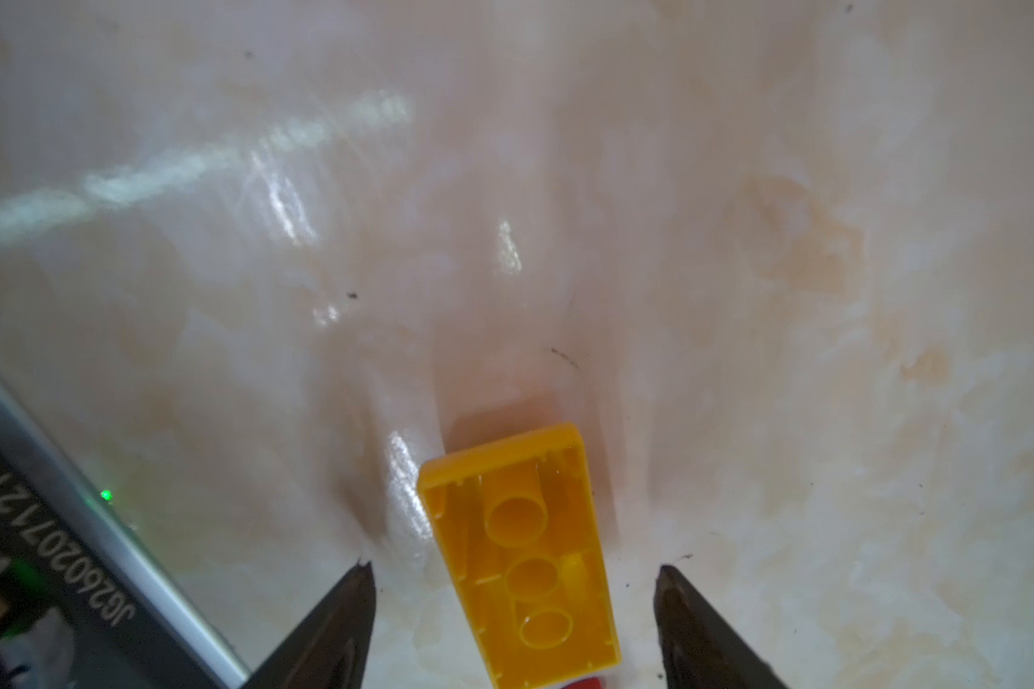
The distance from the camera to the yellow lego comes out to 78mm.
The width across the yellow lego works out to 32mm.
